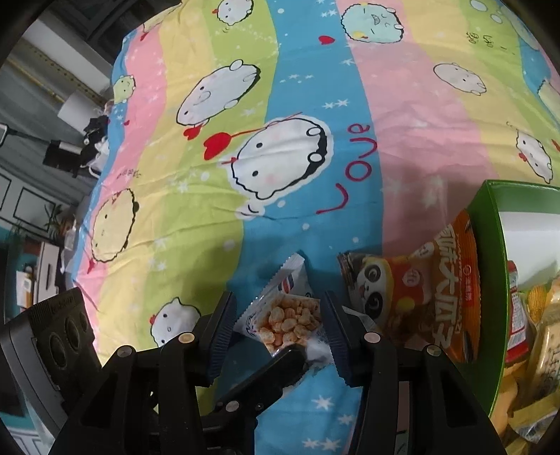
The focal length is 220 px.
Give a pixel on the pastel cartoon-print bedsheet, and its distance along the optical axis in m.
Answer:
(350,168), 0.172 m

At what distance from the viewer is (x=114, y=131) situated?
364mm

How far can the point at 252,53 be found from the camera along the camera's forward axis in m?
0.297

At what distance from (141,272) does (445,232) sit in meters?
0.292

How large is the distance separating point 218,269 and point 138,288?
0.126 metres

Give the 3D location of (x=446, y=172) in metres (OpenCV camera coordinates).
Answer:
(0.137, -0.048, 0.138)

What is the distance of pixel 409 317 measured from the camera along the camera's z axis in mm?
88

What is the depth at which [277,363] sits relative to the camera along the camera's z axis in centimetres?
9.3

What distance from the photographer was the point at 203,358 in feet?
0.222

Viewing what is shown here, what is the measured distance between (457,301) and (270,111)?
25.3 cm

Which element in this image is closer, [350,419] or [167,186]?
[350,419]

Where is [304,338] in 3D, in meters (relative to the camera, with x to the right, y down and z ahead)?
(0.013, 0.058, 0.103)

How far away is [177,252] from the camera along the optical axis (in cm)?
21.0

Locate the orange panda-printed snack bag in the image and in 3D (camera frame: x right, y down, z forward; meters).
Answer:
(438,281), at (0.076, 0.024, 0.082)

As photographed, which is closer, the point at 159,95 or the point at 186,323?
the point at 186,323

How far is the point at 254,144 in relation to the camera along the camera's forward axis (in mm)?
223

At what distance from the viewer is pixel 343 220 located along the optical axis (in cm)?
16.0

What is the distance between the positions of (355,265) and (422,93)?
0.687 feet

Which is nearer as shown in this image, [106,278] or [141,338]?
[141,338]
